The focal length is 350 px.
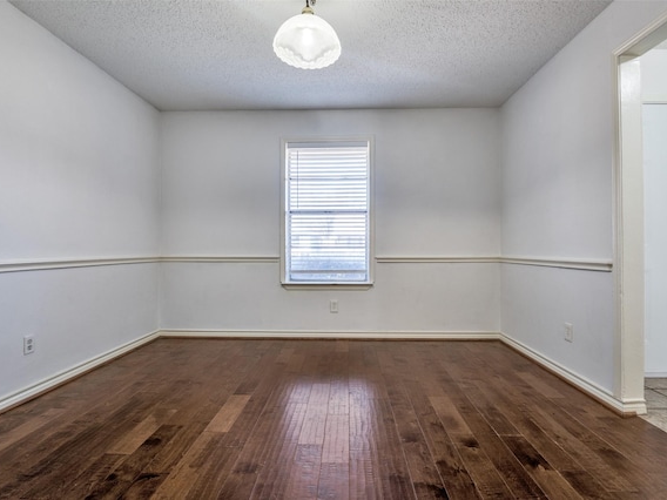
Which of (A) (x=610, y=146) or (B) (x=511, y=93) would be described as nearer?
(A) (x=610, y=146)

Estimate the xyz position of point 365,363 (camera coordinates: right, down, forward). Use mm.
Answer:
(277, 965, 2945)

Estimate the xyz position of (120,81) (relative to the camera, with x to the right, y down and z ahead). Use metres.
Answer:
(-1.93, -1.53, 3.18)

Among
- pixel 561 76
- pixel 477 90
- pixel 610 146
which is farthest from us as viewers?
pixel 477 90

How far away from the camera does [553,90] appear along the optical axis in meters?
2.73

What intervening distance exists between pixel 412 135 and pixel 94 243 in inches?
125

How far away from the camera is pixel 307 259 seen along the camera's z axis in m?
3.80

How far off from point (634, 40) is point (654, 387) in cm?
225

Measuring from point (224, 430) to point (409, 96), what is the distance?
10.5ft

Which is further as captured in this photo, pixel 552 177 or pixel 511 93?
pixel 511 93

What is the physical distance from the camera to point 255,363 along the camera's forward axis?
2963 millimetres

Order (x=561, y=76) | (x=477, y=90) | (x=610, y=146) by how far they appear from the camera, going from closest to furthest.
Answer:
(x=610, y=146), (x=561, y=76), (x=477, y=90)

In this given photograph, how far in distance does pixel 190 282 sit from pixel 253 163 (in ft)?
4.81

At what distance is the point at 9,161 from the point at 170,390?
5.78 feet

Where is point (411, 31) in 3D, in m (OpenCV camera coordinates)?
(0.54, -1.50, 2.37)

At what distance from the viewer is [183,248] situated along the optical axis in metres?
3.85

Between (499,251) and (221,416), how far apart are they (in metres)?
3.11

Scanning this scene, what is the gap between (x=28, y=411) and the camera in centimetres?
211

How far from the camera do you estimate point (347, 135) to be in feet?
12.2

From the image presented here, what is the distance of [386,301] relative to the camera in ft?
12.2

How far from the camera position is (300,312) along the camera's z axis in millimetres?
3759

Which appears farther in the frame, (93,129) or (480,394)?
(93,129)

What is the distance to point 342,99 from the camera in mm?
3468
